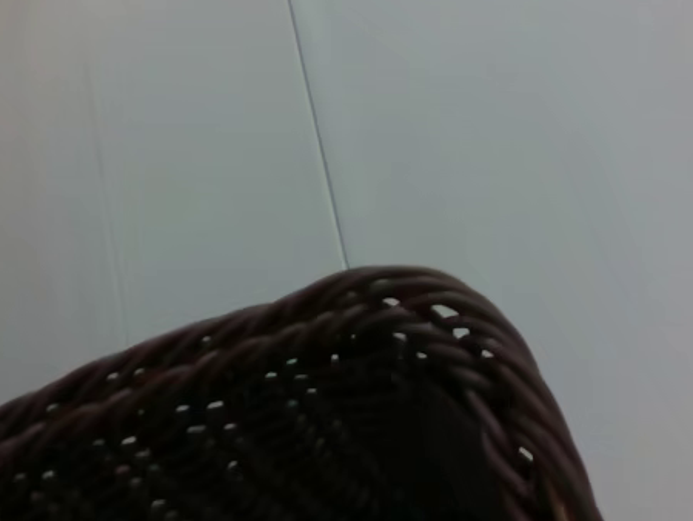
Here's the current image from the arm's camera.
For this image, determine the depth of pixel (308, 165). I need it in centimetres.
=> 82.8 centimetres from the camera.
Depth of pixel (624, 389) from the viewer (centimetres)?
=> Looks like 60.0 centimetres.
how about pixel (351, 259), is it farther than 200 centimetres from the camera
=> No
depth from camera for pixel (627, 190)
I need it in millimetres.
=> Roughly 605 millimetres.
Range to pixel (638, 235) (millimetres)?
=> Looks like 599 millimetres.
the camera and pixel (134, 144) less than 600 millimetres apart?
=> No
